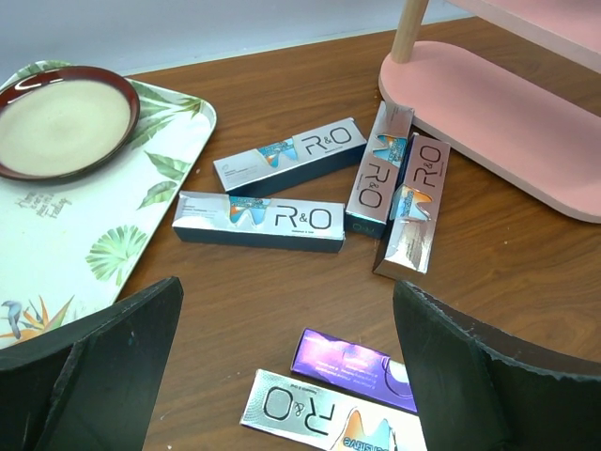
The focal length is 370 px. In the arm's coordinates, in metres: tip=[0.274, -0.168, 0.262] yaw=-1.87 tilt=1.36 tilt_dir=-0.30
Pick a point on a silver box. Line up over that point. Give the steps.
Silver box: pixel (320, 419)
Spot straight below the gripper: (289, 369)
Error right in the picture ~ 0.028 m
Error up in the picture ~ -0.040 m
Picture right, in the arm's axes = (cos(yaw), sin(yaw)) = (cos(-1.87), sin(-1.87)) = (-0.295, -0.956)
Picture up, in the arm's axes = (-sin(yaw), cos(yaw)) = (0.956, -0.295)
Move = error right * picture right + error up * picture up = 0.028 * (-0.295, -0.956) + (-0.040) * (0.956, -0.295) = (-0.046, -0.015) m
Target = tip + move = (0.274, -0.168) + (-0.046, -0.015) = (0.228, -0.183) m
Distance to move = sqrt((-0.046)**2 + (-0.015)**2) = 0.048 m
Lined up before moving (within 0.02 m)? 0.048 >= 0.02, so no
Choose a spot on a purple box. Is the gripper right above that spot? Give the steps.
Purple box: pixel (352, 366)
Spot straight below the gripper: (289, 369)
Error right in the picture ~ 0.057 m
Error up in the picture ~ 0.003 m
Picture right, in the arm's axes = (cos(yaw), sin(yaw)) = (cos(-1.87), sin(-1.87)) = (-0.295, -0.956)
Picture up, in the arm's axes = (-sin(yaw), cos(yaw)) = (0.956, -0.295)
Move = error right * picture right + error up * picture up = 0.057 * (-0.295, -0.956) + 0.003 * (0.956, -0.295) = (-0.014, -0.055) m
Target = tip + move = (0.274, -0.168) + (-0.014, -0.055) = (0.260, -0.223) m
Distance to move = sqrt((-0.014)**2 + (-0.055)**2) = 0.057 m
Lined up (within 0.02 m)? 0.057 >= 0.02, so no
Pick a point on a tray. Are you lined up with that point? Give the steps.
Tray: pixel (113, 225)
Spot straight below the gripper: (289, 369)
Error right in the picture ~ -0.210 m
Error up in the picture ~ 0.160 m
Picture right, in the arm's axes = (cos(yaw), sin(yaw)) = (cos(-1.87), sin(-1.87)) = (-0.295, -0.956)
Picture up, in the arm's axes = (-sin(yaw), cos(yaw)) = (0.956, -0.295)
Move = error right * picture right + error up * picture up = -0.210 * (-0.295, -0.956) + 0.160 * (0.956, -0.295) = (0.215, 0.154) m
Target = tip + move = (0.274, -0.168) + (0.215, 0.154) = (0.489, -0.014) m
Distance to move = sqrt(0.215**2 + 0.154**2) = 0.264 m
Lined up (within 0.02 m)? 0.264 >= 0.02, so no
